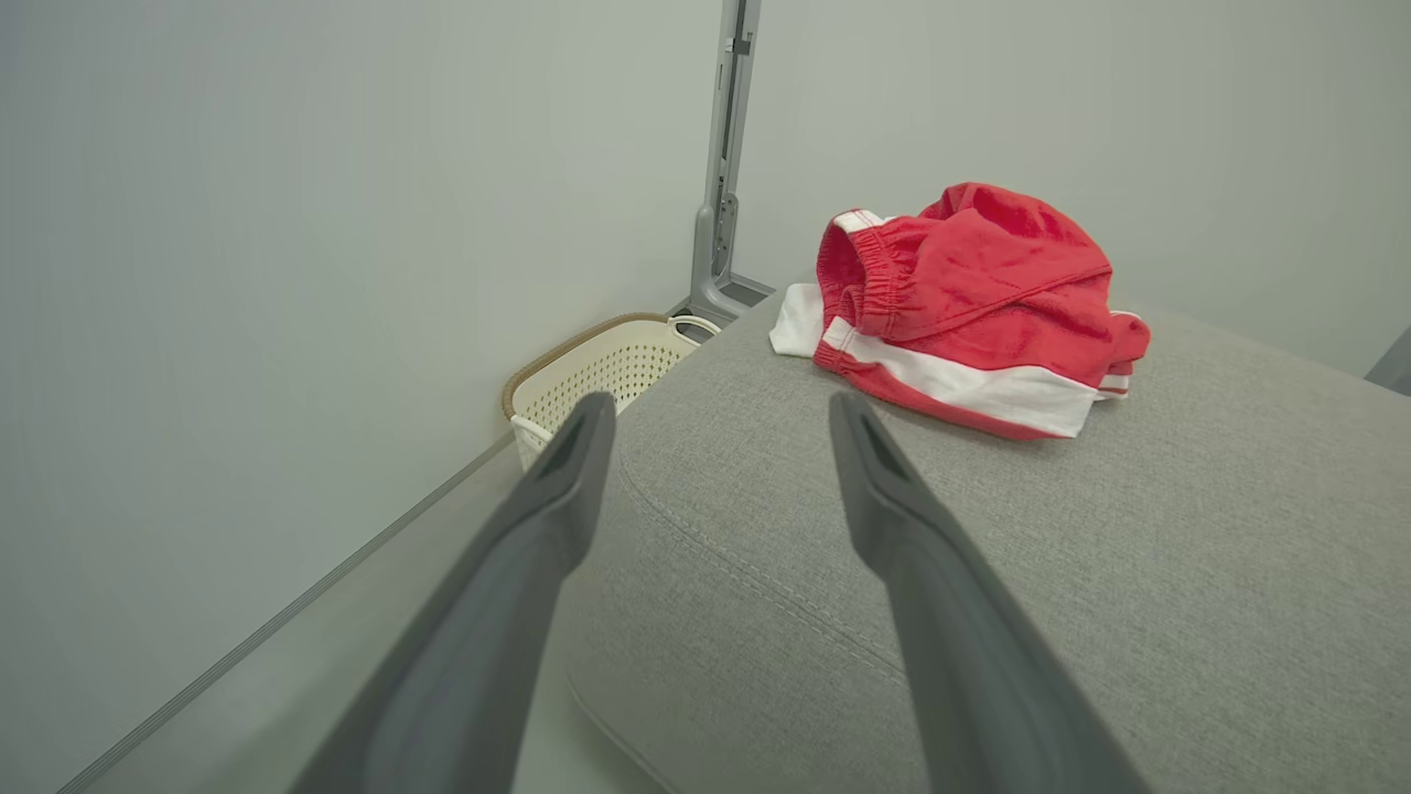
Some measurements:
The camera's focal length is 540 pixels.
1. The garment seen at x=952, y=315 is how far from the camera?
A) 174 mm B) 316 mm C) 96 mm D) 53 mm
B) 316 mm
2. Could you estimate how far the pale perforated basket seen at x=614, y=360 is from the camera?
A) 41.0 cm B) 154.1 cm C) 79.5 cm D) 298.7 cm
C) 79.5 cm
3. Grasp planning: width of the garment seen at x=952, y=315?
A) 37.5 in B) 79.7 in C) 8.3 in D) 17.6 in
C) 8.3 in
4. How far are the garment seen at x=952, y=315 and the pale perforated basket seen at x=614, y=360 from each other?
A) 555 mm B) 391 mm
A) 555 mm
